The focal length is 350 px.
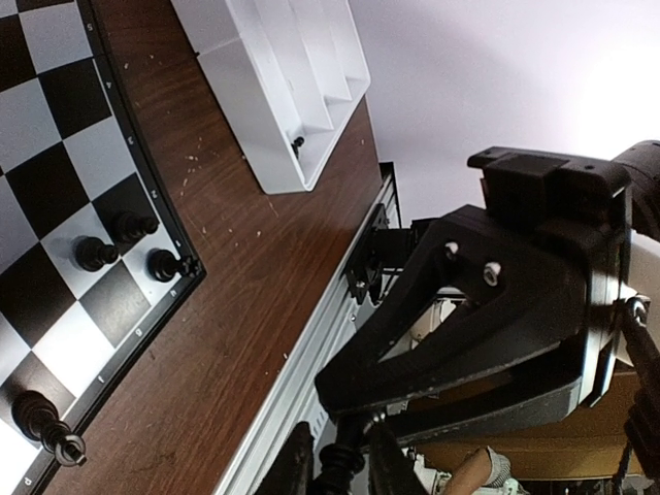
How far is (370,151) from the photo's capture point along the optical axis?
569 millimetres

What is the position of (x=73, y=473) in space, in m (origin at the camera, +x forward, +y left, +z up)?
(0.117, 0.135, -0.110)

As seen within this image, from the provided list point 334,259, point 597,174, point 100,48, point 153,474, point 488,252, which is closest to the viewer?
point 597,174

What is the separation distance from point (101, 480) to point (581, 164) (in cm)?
25.3

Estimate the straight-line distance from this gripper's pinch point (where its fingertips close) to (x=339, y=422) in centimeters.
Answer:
0.5

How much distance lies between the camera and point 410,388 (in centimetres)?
8.8

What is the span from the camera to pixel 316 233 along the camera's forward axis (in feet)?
1.257

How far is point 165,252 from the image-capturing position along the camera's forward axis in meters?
0.169

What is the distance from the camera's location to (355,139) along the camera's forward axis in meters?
0.504

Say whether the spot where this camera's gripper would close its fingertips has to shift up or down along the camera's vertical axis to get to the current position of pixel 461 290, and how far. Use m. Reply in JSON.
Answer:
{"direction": "up", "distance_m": 0.041}

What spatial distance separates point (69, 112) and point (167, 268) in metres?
0.093

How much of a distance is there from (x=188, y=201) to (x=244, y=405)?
16.6 cm

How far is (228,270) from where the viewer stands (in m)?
0.247

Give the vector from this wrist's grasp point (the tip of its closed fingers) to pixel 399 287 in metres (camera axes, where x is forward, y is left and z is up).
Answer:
(0.024, -0.019, 0.043)

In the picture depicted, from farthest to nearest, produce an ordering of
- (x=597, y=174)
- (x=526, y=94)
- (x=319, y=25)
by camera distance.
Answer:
(x=526, y=94), (x=319, y=25), (x=597, y=174)

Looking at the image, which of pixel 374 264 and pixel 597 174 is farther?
pixel 374 264

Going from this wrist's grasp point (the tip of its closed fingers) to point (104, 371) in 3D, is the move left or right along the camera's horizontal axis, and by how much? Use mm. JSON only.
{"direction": "left", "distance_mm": 112}

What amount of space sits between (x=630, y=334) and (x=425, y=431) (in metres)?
0.073

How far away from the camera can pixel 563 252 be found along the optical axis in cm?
8.0

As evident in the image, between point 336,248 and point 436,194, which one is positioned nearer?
point 336,248

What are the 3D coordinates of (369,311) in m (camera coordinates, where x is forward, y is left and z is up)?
(0.547, -0.048, -0.086)

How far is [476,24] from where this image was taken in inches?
18.30

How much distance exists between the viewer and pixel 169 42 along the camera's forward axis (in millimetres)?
179

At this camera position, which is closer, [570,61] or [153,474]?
[153,474]

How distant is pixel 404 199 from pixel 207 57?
562mm

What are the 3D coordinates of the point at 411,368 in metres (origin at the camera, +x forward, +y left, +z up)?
(0.088, -0.019, -0.030)

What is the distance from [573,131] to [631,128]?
0.415 feet
